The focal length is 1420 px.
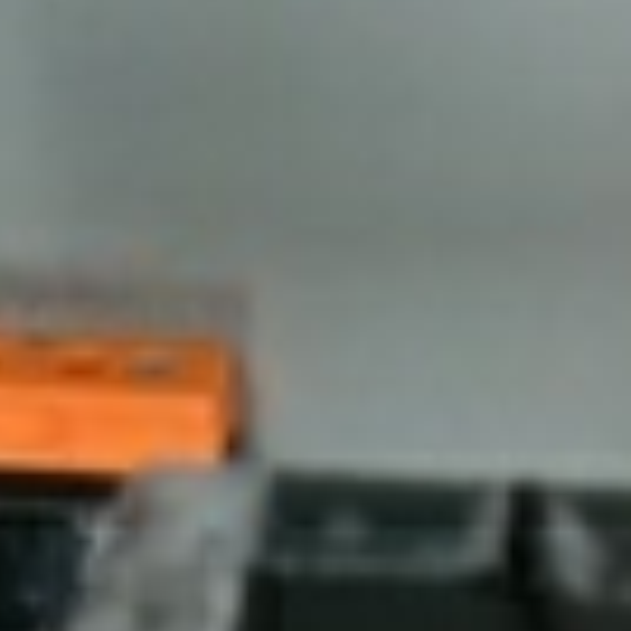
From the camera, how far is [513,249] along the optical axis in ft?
0.669

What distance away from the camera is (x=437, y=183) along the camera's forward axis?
0.201m

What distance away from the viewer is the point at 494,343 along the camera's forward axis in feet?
0.693

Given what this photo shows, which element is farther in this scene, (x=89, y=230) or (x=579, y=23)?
(x=89, y=230)

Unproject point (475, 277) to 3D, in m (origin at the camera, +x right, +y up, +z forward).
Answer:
(0.023, 0.006, 0.207)

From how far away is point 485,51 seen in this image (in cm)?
19.2

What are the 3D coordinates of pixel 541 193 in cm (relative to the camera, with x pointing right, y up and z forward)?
(3.2, 1.7, 19.9)

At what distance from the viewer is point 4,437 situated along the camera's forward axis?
21.3 cm

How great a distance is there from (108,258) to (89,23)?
3.5cm

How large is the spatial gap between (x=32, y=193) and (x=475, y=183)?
63 millimetres

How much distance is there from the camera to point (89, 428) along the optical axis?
0.211 m

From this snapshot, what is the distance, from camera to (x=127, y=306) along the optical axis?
217mm

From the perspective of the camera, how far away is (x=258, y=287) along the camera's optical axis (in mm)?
213

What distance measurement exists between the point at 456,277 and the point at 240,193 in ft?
0.109

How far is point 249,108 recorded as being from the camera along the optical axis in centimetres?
20.0

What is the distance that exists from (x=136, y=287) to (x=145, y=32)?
0.126ft

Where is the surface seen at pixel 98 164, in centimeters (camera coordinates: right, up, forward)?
(-3.0, 2.1, 20.7)

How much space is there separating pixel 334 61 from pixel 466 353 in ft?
0.157
